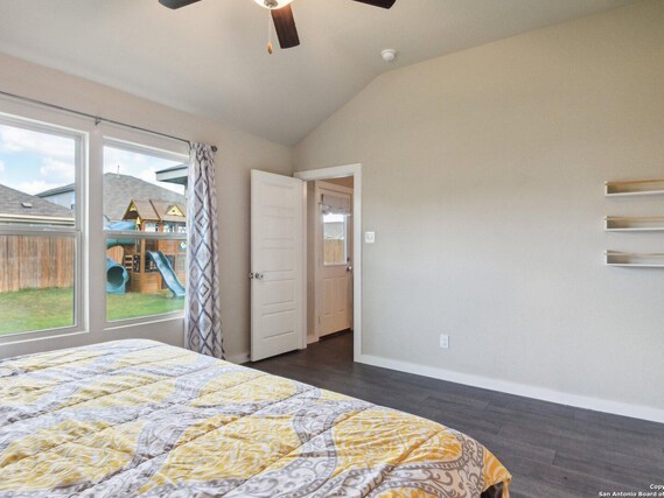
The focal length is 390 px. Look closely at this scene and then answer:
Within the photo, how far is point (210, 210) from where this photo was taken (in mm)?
3583

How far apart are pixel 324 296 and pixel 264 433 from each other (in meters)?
4.16

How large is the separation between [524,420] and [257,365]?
245cm

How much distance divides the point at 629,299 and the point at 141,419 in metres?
3.18

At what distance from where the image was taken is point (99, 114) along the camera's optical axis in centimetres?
292

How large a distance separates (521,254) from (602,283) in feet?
1.93

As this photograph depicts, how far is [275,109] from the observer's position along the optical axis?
3919 mm

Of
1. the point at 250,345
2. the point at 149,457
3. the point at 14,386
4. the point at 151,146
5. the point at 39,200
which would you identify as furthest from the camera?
the point at 250,345

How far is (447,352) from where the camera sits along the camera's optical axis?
360 cm

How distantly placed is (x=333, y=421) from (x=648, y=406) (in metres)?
2.79

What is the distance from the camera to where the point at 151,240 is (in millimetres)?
3380

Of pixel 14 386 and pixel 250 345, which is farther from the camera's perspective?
pixel 250 345

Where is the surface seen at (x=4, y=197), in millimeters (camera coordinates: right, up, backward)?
(-2162, 338, -2534)

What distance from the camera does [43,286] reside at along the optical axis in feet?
8.88

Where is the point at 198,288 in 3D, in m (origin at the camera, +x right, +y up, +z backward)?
(-1.20, -0.36, -3.50)

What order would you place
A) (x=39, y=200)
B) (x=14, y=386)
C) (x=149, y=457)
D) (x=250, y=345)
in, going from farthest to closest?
(x=250, y=345) > (x=39, y=200) > (x=14, y=386) > (x=149, y=457)

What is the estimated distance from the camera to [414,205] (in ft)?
12.4

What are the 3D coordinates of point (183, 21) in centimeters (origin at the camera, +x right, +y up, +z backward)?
(-102, 157, -268)

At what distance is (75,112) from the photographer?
2.78 meters

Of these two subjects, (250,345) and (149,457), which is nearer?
(149,457)

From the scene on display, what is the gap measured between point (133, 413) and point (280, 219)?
3218 millimetres

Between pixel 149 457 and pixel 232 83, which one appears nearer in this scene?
pixel 149 457

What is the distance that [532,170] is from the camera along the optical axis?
3.20m
